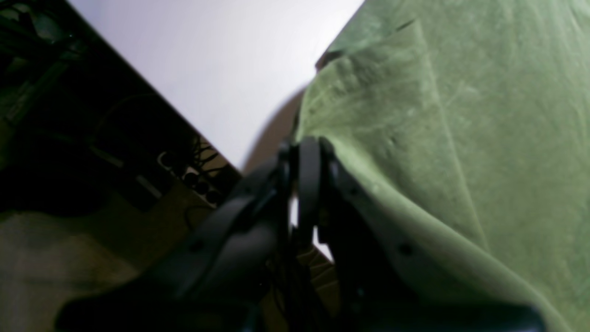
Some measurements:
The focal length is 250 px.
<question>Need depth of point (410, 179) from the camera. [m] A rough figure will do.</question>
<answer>About 0.15 m</answer>
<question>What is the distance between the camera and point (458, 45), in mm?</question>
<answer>About 156 mm</answer>
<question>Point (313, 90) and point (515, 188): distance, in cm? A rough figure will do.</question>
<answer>About 16 cm</answer>
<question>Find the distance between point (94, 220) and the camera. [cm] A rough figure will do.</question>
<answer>About 71 cm</answer>
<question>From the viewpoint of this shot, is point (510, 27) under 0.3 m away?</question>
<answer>Yep</answer>
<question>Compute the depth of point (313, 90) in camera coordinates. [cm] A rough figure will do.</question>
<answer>About 13 cm</answer>
